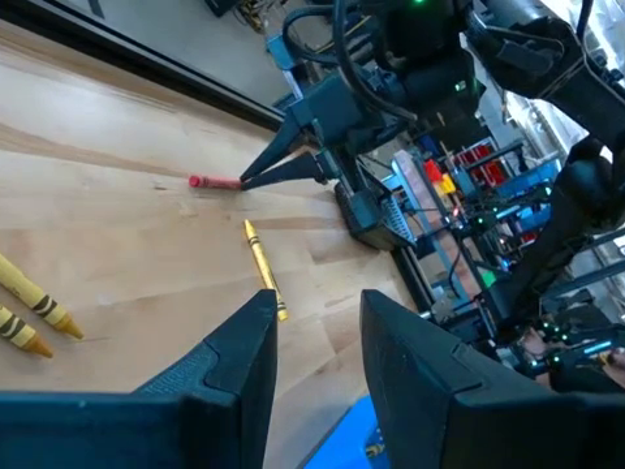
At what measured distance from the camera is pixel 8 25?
9.50 inches

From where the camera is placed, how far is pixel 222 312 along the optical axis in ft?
0.962

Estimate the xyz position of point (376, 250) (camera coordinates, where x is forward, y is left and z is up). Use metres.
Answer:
(0.704, -0.105, -0.027)

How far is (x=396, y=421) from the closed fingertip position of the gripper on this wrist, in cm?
3.5

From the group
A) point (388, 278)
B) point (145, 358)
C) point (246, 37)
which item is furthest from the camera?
point (246, 37)

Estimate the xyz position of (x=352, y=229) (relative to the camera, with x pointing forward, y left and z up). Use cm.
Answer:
(62.7, -5.7, 0.7)

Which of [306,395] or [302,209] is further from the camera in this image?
[302,209]

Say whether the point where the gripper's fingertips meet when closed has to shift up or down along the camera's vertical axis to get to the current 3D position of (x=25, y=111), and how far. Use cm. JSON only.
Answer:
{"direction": "up", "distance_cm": 8.9}

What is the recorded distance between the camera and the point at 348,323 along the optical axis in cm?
46.7

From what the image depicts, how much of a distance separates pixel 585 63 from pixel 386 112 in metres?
0.184

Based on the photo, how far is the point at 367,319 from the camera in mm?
95

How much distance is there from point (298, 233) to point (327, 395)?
0.177 meters

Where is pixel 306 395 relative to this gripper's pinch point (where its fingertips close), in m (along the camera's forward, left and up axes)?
(0.225, 0.008, -0.108)

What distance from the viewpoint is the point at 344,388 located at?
392 millimetres

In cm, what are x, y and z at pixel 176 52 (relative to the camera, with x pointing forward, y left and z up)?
(252.0, 83.2, 110.7)

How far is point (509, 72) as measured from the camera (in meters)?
0.330

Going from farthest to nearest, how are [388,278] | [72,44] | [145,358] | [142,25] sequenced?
[142,25]
[388,278]
[72,44]
[145,358]

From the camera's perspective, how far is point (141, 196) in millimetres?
276

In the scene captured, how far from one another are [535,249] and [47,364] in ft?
1.960

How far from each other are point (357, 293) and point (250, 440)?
1.563ft

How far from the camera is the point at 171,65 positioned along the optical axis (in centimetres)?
35.8

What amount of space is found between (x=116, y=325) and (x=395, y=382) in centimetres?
17.9

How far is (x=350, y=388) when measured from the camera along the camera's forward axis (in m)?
0.402

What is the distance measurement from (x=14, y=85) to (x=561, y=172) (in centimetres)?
55.2

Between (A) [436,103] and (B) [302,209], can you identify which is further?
(B) [302,209]

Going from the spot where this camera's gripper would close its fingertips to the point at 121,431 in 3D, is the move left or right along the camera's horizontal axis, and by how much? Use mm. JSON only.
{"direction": "left", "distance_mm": 19}

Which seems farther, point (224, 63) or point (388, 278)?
point (224, 63)
